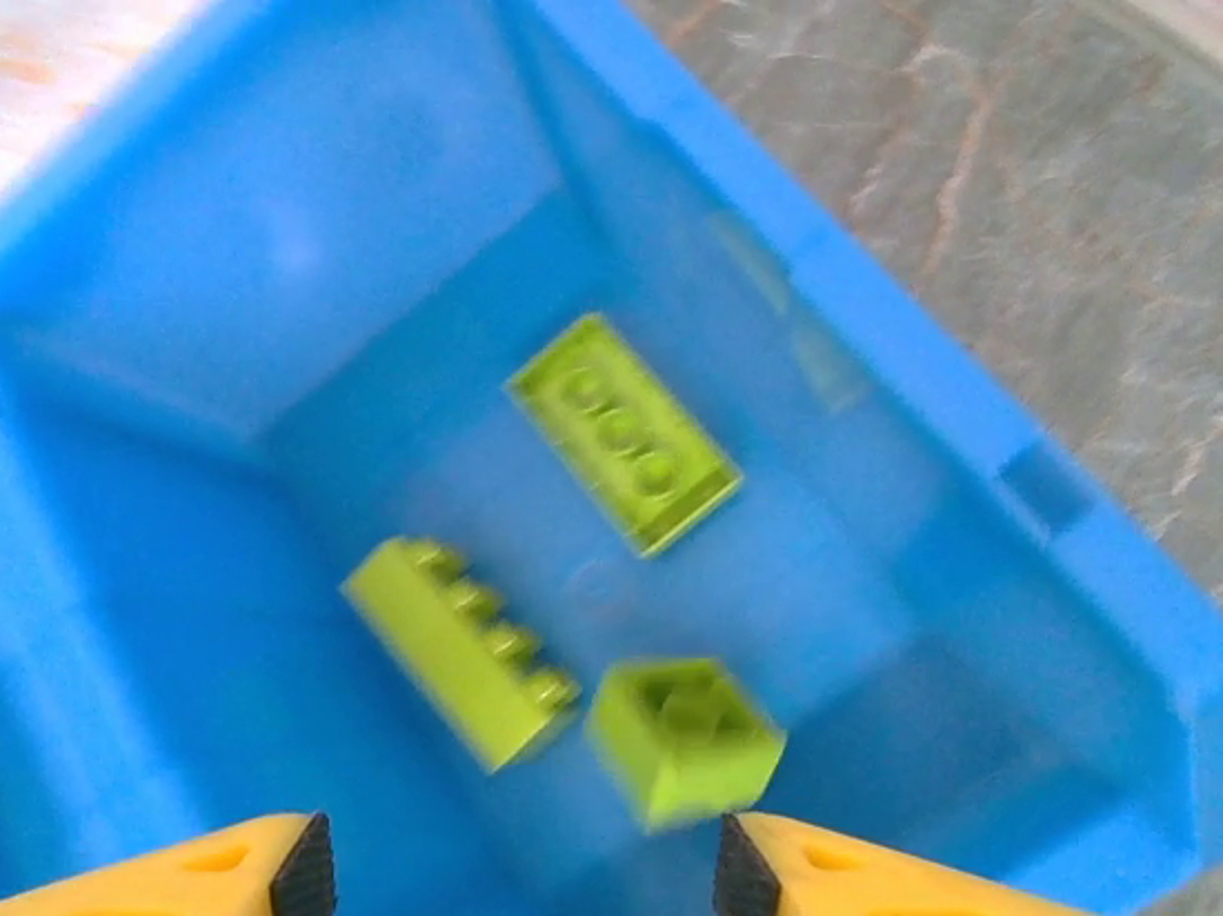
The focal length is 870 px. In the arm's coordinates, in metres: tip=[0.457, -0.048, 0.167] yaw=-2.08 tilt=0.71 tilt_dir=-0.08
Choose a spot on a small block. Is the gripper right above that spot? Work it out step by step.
Small block: pixel (688, 741)
Going straight down, the gripper lands at: (678, 771)
Gap right in the picture ≈ 0.001 m
Gap up in the picture ≈ 0.006 m
Picture right, in the arm's axes = (cos(yaw), sin(yaw)) = (cos(-2.08), sin(-2.08)) = (-0.487, -0.873)
Picture up, in the arm's axes = (-sin(yaw), cos(yaw)) = (0.873, -0.487)
Move = gap right × picture right + gap up × picture up = 0.001 × (-0.487, -0.873) + 0.006 × (0.873, -0.487) = (0.005, -0.004) m
Goal = tip + move = (0.457, -0.048) + (0.005, -0.004) = (0.462, -0.052) m
Distance to move = √(0.005² + (-0.004)²) = 0.006 m
Lined up (within 0.02 m)? 0.006 < 0.02, so yes
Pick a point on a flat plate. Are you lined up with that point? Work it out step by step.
Flat plate: pixel (623, 434)
Going straight down, the gripper lands at: (678, 771)
Gap right in the picture ≈ -0.018 m
Gap up in the picture ≈ 0.086 m
Picture right, in the arm's axes = (cos(yaw), sin(yaw)) = (cos(-2.08), sin(-2.08)) = (-0.487, -0.873)
Picture up, in the arm's axes = (-sin(yaw), cos(yaw)) = (0.873, -0.487)
Move = gap right × picture right + gap up × picture up = -0.018 × (-0.487, -0.873) + 0.086 × (0.873, -0.487) = (0.084, -0.026) m
Goal = tip + move = (0.457, -0.048) + (0.084, -0.026) = (0.541, -0.074) m
Distance to move = √(0.084² + (-0.026)²) = 0.088 m
Lined up (within 0.02 m)? 0.088 ≥ 0.02, so no
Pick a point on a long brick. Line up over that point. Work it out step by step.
Long brick: pixel (461, 650)
Going straight down, the gripper lands at: (678, 771)
Gap right in the picture ≈ -0.056 m
Gap up in the picture ≈ 0.027 m
Picture right, in the arm's axes = (cos(yaw), sin(yaw)) = (cos(-2.08), sin(-2.08)) = (-0.487, -0.873)
Picture up, in the arm's axes = (-sin(yaw), cos(yaw)) = (0.873, -0.487)
Move = gap right × picture right + gap up × picture up = -0.056 × (-0.487, -0.873) + 0.027 × (0.873, -0.487) = (0.051, 0.036) m
Goal = tip + move = (0.457, -0.048) + (0.051, 0.036) = (0.508, -0.012) m
Distance to move = √(0.051² + 0.036²) = 0.062 m
Lined up already (within 0.02 m)? 0.062 ≥ 0.02, so no
